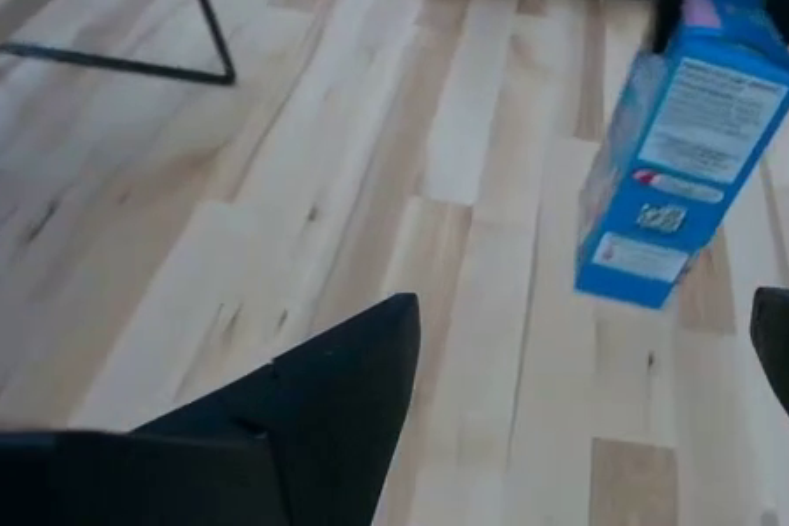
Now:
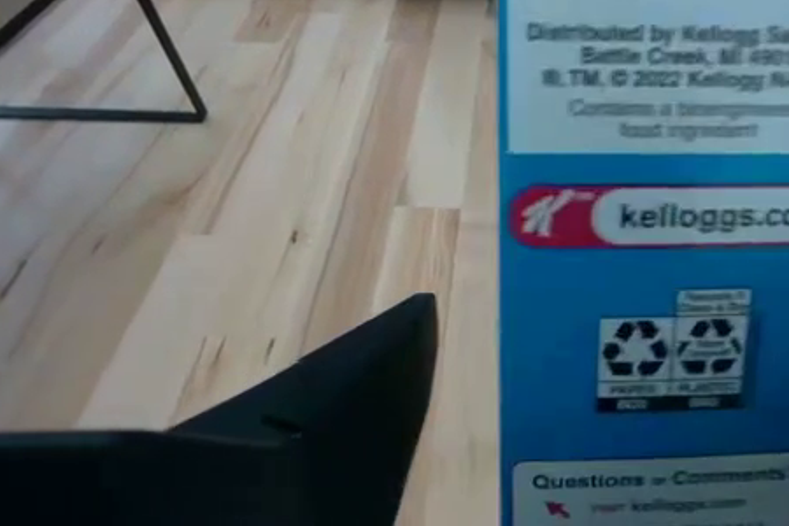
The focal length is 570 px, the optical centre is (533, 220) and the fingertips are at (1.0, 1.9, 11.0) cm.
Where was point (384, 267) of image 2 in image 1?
[396, 256]
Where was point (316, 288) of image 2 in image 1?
[329, 268]
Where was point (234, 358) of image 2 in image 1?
[248, 325]
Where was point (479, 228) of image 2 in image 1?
[489, 227]
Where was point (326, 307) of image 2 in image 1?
[337, 289]
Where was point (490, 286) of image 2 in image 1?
[493, 287]
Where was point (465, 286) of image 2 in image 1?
[468, 284]
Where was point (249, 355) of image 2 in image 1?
[263, 324]
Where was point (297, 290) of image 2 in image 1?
[311, 268]
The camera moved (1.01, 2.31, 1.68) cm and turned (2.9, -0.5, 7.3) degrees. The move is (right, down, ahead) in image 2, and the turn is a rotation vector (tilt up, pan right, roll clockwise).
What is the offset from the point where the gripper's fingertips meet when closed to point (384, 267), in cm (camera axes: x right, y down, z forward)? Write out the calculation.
In image 1: (396, 256)
Lens distortion: small
With the camera's turn undone = (396, 256) rotated by (-2.9, 0.5, -7.3) degrees = (408, 302)
Shift in y = 302 - 267 = 35 px
Pixels from centre = 302 - 220 = 82 px
Depth = (focal length · move down - pixels from centre · move ahead) / shift = (570 · 2.31 - 82 · 1.68) / 35 = (1316.7 - 137.76) / 35 = 1178.94 / 35 = 33.7 cm
Right of the camera = (x - centre x) · depth / focal length = (384 - 533) · 33.7 / 570 = -8.8 cm
Down from the camera = (y - centre y) · depth / focal length = (267 - 220) · 33.7 / 570 = 2.8 cm
Offset = (right, down, depth) - fingertips = (-8.8, 2.8, 33.7) - (1.0, 1.9, 11.0) = (-9.8, 0.9, 22.7) cm
Between the fingers? no
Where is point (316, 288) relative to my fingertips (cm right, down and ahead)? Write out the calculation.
In image 1: (329, 268)
Lens distortion: small
With the camera's turn undone = (329, 268) rotated by (-2.9, 0.5, -7.3) degrees = (343, 322)
Shift in y = 322 - 288 = 34 px
Pixels from centre = 322 - 220 = 102 px
Depth = (focal length · move down - pixels from centre · move ahead) / shift = (570 · 2.31 - 102 · 1.68) / 34 = (1316.7 - 171.36) / 34 = 1145.34 / 34 = 33.7 cm
Right of the camera = (x - centre x) · depth / focal length = (316 - 533) · 33.7 / 570 = -12.8 cm
Down from the camera = (y - centre y) · depth / focal length = (288 - 220) · 33.7 / 570 = 4.0 cm
Offset = (right, down, depth) - fingertips = (-12.8, 4.0, 33.7) - (1.0, 1.9, 11.0) = (-13.8, 2.1, 22.7) cm
Between the fingers? no
